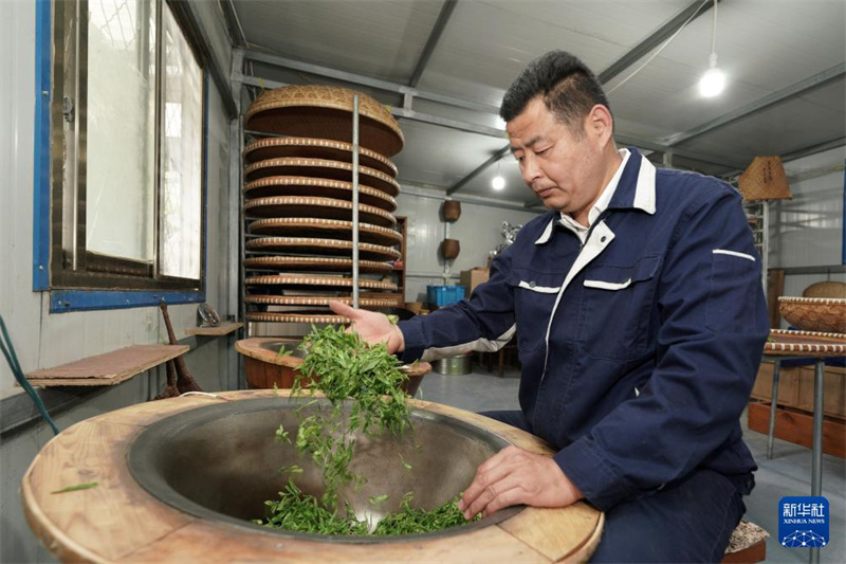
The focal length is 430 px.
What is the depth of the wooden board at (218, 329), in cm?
286.1
